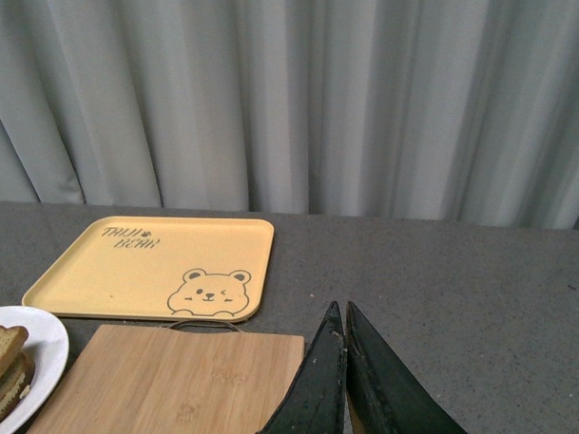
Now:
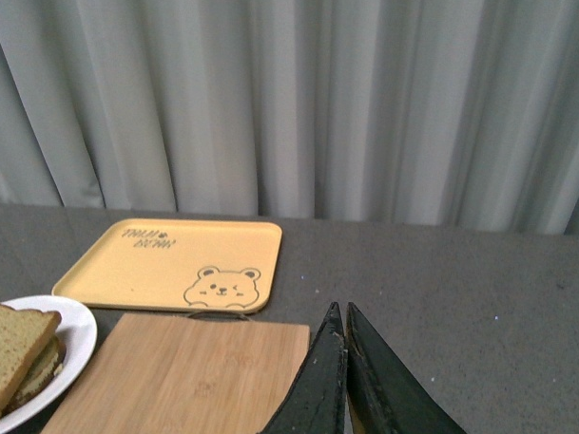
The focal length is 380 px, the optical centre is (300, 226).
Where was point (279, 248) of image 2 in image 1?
[271, 247]
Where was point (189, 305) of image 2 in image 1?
[173, 313]
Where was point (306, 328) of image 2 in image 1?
[300, 338]
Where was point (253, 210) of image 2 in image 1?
[243, 205]
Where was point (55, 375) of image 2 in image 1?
[21, 399]
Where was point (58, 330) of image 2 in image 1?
[25, 346]
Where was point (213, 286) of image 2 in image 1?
[199, 291]
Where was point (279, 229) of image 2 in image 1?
[271, 226]
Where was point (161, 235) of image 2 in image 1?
[144, 233]
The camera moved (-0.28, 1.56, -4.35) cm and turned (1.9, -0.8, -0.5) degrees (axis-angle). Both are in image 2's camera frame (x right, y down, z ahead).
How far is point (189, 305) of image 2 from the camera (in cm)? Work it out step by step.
Match in image 1: (173, 313)
Lens distortion: small
Without the rotation = (173, 313) rotated by (-1.9, 0.8, 0.5) degrees = (177, 325)
Disparity in y = 325 - 305 = 20 px
Pixels from centre = 325 - 226 = 99 px
Depth = (focal length * move down - pixels from centre * move ahead) / disparity = (380 * 1.56 - 99 * (-4.35)) / 20 = (592.8 - (-430.65)) / 20 = 1023.45 / 20 = 51.2 cm
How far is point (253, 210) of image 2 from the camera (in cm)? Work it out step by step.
Match in image 1: (243, 205)
Lens distortion: small
Without the rotation = (243, 205) rotated by (-1.9, 0.8, 0.5) degrees = (249, 217)
Disparity in y = 217 - 210 = 7 px, too small to triangulate
Estimated depth ≈ 75.2 cm
